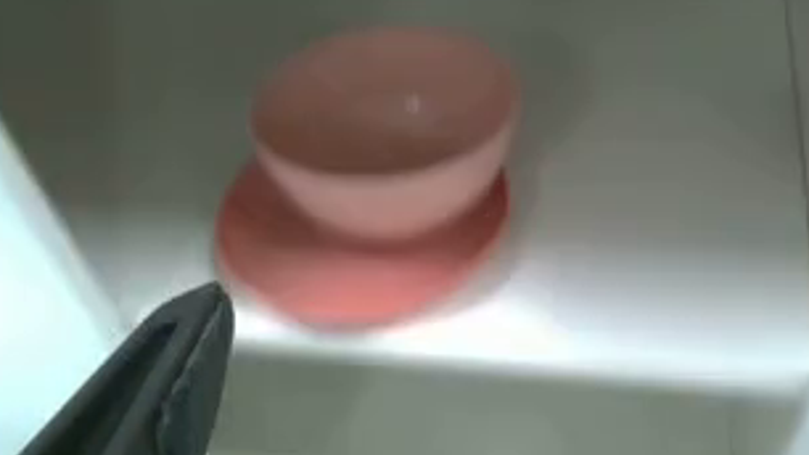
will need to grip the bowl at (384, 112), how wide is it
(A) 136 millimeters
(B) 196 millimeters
(A) 136 millimeters
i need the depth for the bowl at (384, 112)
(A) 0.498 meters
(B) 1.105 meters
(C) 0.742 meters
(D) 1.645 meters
(A) 0.498 meters
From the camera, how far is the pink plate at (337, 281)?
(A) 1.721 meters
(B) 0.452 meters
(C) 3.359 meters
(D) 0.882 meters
(B) 0.452 meters
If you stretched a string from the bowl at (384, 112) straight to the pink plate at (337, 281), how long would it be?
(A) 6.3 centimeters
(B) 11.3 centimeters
(B) 11.3 centimeters
